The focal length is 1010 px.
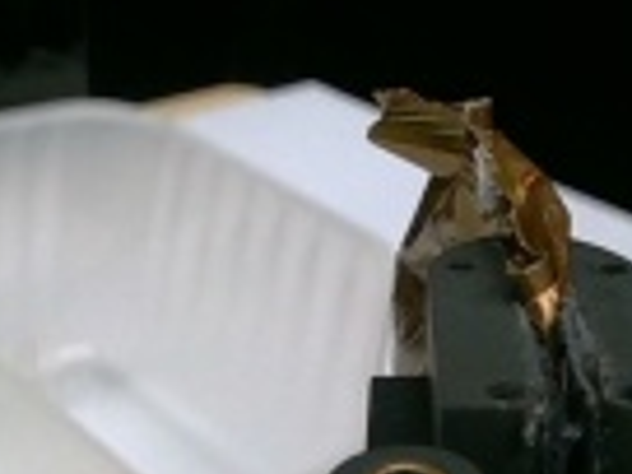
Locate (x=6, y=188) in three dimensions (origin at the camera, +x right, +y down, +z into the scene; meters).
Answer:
(-0.092, -0.015, 0.320)

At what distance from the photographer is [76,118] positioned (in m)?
0.323

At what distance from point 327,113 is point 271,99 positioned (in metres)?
0.035

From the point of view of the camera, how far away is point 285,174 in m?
0.541

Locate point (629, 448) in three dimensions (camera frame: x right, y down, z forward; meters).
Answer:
(0.025, 0.017, 0.076)

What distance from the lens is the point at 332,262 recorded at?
0.292m

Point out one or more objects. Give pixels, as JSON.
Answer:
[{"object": "clear divided tray", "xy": [30, 309]}, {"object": "crumpled brown packet", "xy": [476, 178]}]

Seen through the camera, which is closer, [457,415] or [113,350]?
[457,415]

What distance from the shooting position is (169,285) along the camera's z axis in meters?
0.341

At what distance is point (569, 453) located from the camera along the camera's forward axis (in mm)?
80

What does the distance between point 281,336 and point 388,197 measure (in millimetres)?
234

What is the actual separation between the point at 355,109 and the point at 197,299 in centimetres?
32.8

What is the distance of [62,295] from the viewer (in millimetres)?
352

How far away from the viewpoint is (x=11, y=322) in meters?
0.343

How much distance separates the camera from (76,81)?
243.8cm

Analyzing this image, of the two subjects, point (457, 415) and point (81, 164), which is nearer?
point (457, 415)
